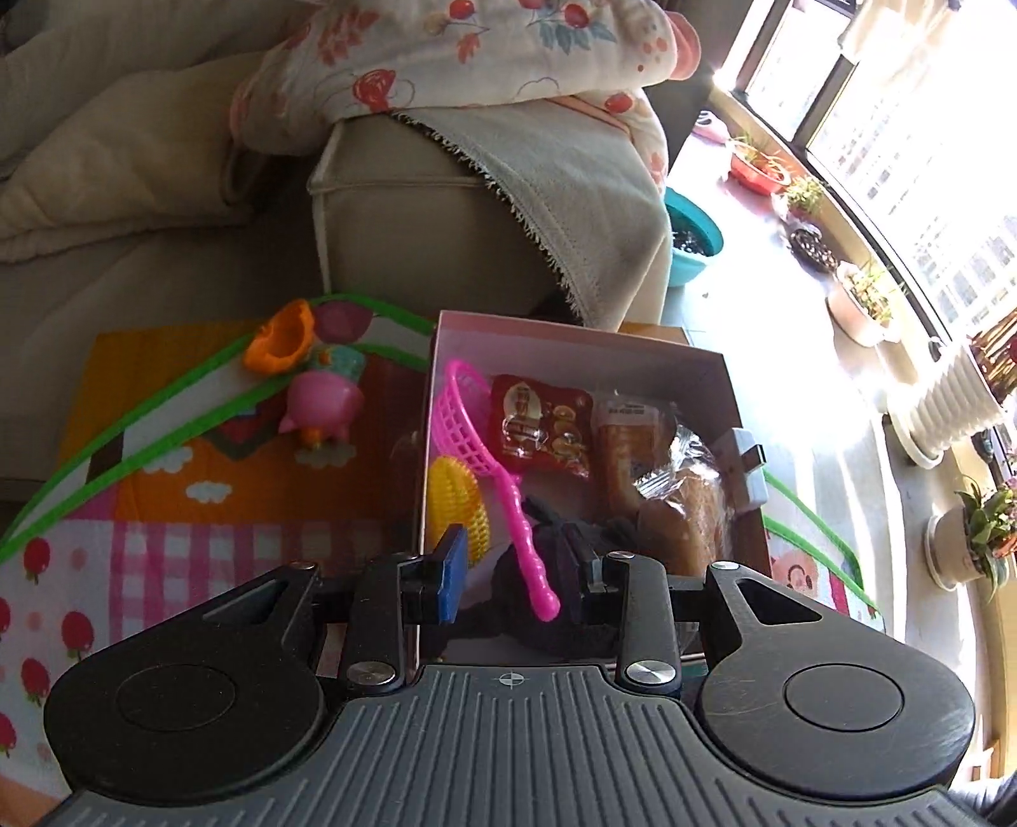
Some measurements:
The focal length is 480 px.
> To swap the red snack packet located at [541, 422] and the pink pig toy, which way should someone at the camera slide the pink pig toy, left or right?
Options: left | right
right
> Suppose something hits the pink pig toy on the side opposite the red snack packet located at [541, 422]. Does the pink pig toy move left or right in the image?
Options: right | left
right
